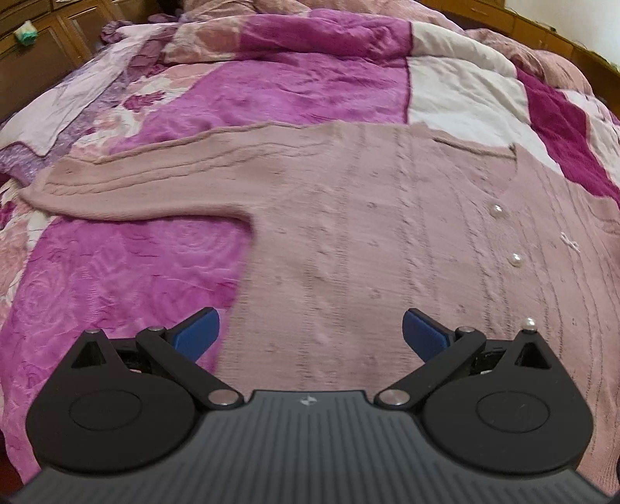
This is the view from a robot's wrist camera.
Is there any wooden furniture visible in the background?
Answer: Yes, there is.
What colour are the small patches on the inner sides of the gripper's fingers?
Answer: They are blue.
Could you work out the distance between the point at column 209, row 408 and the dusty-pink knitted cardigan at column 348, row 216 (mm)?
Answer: 217 mm
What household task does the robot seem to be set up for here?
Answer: It seems to be set up for folding or handling laundry.
